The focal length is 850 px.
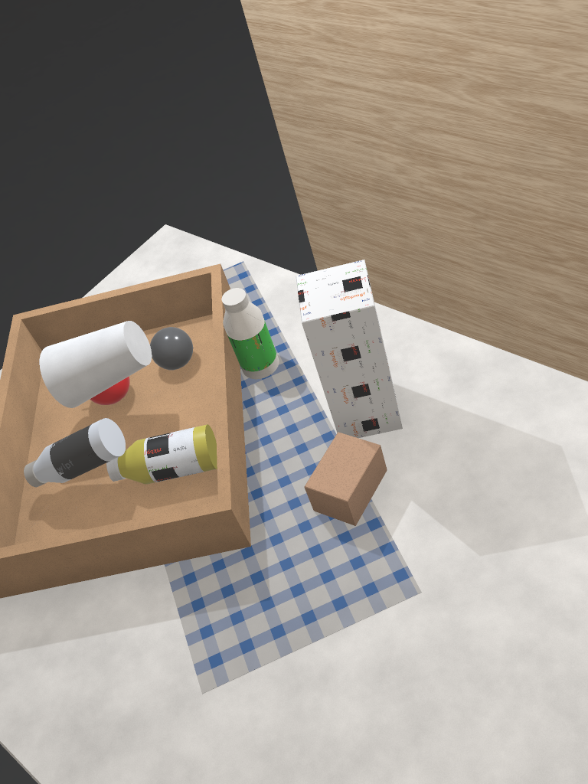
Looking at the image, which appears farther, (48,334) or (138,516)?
(48,334)

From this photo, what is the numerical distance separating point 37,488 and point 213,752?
42.0 cm

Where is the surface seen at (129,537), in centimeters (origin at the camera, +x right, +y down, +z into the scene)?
(-17.4, 15.3, 89.6)

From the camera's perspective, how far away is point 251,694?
0.820 meters

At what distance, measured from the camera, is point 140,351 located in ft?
3.311

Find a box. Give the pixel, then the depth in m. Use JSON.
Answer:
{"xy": [346, 478], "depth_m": 0.898}

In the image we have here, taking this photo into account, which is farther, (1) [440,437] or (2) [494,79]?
(2) [494,79]

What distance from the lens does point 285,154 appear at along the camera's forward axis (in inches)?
60.56

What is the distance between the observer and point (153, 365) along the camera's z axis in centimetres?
115.1

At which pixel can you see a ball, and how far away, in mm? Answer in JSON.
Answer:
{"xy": [171, 348], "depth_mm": 1095}

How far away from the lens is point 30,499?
1.046 m

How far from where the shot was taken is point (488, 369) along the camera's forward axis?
1013 millimetres

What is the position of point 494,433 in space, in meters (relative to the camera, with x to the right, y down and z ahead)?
(0.225, 0.047, 0.951)

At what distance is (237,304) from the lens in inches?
39.74

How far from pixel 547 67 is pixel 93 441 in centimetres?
72.2

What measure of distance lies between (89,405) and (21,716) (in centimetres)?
41.1

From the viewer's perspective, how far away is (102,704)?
2.787 ft

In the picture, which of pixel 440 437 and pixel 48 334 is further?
pixel 48 334

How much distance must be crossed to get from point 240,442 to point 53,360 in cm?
24.2
